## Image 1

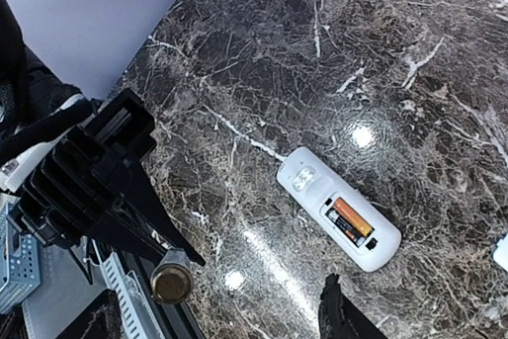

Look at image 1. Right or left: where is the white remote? right
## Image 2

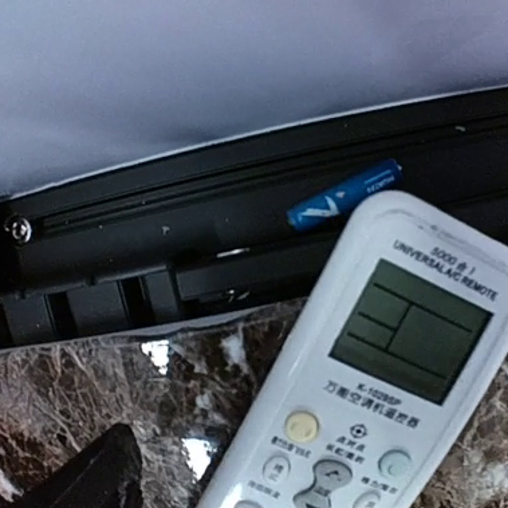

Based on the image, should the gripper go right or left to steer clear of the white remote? left
